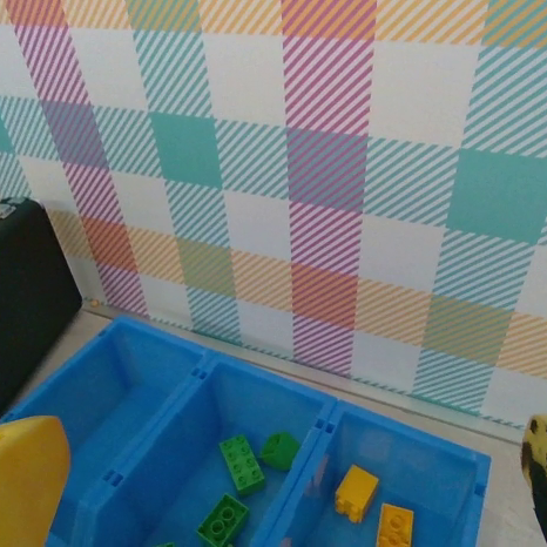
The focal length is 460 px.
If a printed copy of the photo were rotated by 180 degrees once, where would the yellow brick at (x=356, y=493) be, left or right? left
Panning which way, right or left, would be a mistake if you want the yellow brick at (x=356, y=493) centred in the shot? left
